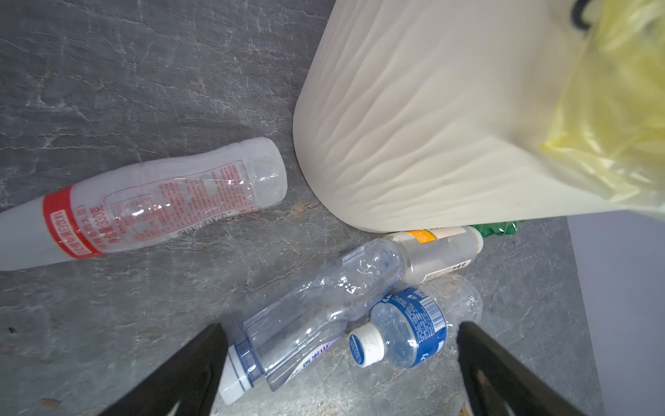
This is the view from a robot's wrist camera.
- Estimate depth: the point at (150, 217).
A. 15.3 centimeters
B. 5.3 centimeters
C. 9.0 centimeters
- A. 15.3 centimeters
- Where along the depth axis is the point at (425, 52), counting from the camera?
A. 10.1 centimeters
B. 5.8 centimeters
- A. 10.1 centimeters
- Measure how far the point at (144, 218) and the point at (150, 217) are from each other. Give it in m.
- 0.003 meters
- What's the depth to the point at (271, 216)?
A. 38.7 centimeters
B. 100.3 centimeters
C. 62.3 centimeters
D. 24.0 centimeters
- D. 24.0 centimeters
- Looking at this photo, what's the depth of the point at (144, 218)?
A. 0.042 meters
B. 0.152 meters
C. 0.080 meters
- B. 0.152 meters
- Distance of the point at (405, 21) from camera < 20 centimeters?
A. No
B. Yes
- B. Yes
